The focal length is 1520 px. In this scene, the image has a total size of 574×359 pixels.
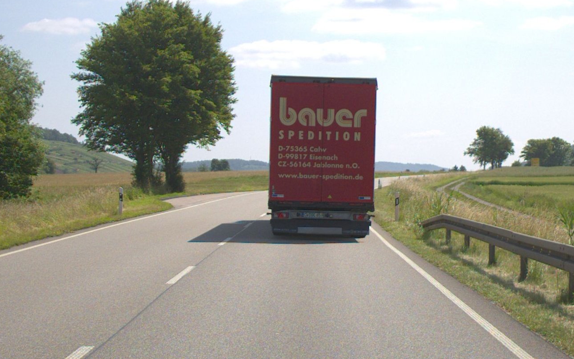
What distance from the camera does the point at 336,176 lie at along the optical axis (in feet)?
117

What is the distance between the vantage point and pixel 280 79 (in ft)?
117

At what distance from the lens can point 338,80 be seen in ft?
125

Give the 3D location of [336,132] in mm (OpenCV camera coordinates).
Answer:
(1168, -1103, 35760)

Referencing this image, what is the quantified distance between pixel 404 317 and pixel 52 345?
4598 mm

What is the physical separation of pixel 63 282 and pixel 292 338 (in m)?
7.51

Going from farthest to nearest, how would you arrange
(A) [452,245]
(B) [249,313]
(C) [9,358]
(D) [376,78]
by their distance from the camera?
1. (D) [376,78]
2. (A) [452,245]
3. (B) [249,313]
4. (C) [9,358]

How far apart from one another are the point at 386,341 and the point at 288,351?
3.91ft

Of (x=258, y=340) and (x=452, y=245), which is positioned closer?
(x=258, y=340)

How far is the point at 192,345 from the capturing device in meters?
13.7

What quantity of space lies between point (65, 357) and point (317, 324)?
3.70m

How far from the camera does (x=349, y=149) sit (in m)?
35.9

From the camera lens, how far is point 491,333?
15119 mm

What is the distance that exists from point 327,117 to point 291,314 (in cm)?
1914

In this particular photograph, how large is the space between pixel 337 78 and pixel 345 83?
214mm

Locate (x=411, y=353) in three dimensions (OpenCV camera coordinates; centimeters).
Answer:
(108, 151, 1324)

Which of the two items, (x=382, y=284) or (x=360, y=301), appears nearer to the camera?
(x=360, y=301)

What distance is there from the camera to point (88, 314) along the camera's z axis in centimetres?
1672

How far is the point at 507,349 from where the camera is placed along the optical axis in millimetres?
13677

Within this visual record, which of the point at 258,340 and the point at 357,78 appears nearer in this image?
the point at 258,340

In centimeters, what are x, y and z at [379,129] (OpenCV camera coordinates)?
(217, -118, 3576)

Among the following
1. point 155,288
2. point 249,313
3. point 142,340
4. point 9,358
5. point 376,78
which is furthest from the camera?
point 376,78

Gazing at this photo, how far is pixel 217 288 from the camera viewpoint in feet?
67.4
